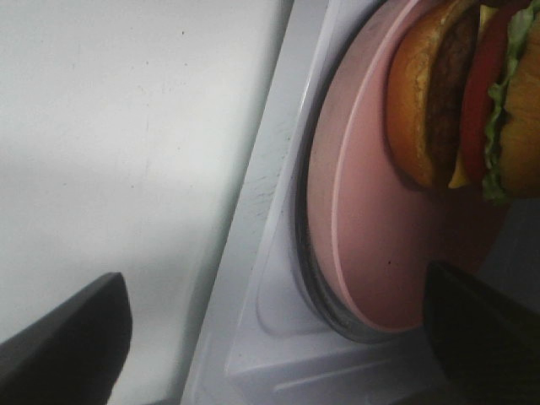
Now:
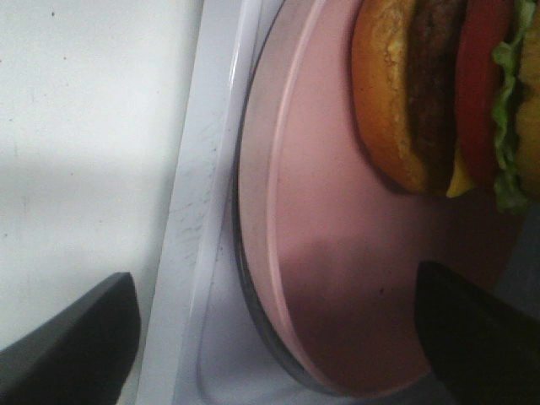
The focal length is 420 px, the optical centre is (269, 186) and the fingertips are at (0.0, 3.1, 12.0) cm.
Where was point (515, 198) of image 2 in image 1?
[496, 192]
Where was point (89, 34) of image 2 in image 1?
[203, 48]
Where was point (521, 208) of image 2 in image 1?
[499, 200]
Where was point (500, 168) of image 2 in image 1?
[487, 168]
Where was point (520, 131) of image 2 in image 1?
[502, 143]
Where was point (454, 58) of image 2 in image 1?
[462, 91]
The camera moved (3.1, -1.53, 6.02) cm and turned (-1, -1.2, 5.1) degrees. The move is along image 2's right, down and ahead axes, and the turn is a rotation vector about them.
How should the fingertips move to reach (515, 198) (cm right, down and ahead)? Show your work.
Same point in image 1: (496, 192)
Lens distortion: small
Corrected for the turn = (496, 192) rotated by (1, 1.2, -5.1) degrees = (507, 164)
Disparity in y = 164 - 198 = -34 px
Pixels from centre = 164 - 186 = -22 px
Depth = (focal length · move down - pixels from centre · move ahead) / disparity = (420 · (-1.53) - (-22) · 6.02) / (-34) = (-642.6 - (-132.44)) / (-34) = -510.16 / (-34) = 15.0 cm
Right of the camera ≈ 8.6 cm
Down from the camera ≈ 0.4 cm
Offset = (right, down, depth) - fingertips = (8.6, 0.4, 15.0) - (0.0, 3.1, 12.0) = (8.6, -2.7, 3.0) cm
Between the fingers? no
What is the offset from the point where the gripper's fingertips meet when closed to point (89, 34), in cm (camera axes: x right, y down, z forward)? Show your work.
Same point in image 1: (203, 48)
Lens distortion: small
Corrected for the turn = (203, 48) rotated by (1, 1.2, -5.1) degrees = (199, 46)
Disparity in x = 199 - 89 = 110 px
Pixels from centre = 199 - 269 = -70 px
Depth = (focal length · move right - pixels from centre · move ahead) / disparity = (420 · 3.1 - (-70) · 6.02) / 110 = (1302 - (-421.4)) / 110 = 1723.4 / 110 = 15.7 cm
Right of the camera = (x - centre x) · depth / focal length = (89 - 269) · 15.7 / 420 = -6.7 cm
Down from the camera = (y - centre y) · depth / focal length = (34 - 186) · 15.7 / 420 = -5.7 cm
Offset = (right, down, depth) - fingertips = (-6.7, -5.7, 15.7) - (0.0, 3.1, 12.0) = (-6.7, -8.8, 3.7) cm
Between the fingers? no
